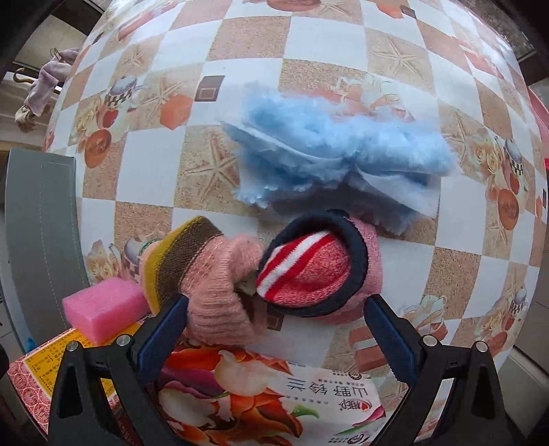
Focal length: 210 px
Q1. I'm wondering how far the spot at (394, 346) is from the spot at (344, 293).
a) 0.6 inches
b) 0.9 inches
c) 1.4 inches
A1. c

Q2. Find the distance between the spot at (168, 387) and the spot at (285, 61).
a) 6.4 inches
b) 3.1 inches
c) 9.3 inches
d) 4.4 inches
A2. c

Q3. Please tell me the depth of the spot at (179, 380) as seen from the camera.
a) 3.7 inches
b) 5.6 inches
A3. a

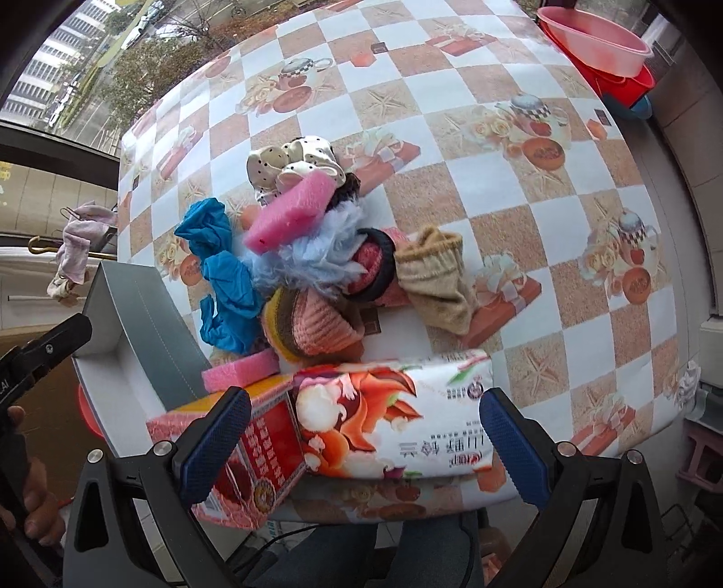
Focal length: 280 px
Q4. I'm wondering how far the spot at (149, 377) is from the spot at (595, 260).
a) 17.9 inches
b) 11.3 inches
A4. a

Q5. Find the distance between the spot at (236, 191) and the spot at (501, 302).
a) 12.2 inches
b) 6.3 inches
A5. a

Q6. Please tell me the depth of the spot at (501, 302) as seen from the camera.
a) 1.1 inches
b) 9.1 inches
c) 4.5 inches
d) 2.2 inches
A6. b

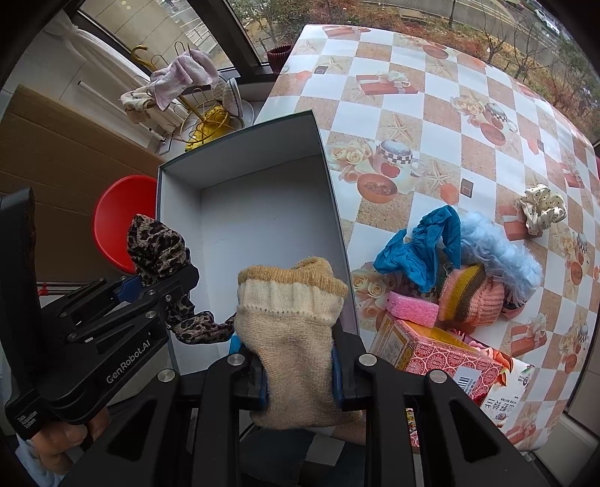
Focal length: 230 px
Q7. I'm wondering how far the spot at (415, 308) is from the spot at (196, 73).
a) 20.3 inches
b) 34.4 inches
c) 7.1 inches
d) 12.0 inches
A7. b

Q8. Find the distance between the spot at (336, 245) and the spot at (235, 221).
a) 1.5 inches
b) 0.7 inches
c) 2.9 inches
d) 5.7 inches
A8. d

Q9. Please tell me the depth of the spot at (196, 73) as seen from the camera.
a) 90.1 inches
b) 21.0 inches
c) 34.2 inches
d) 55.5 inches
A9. b

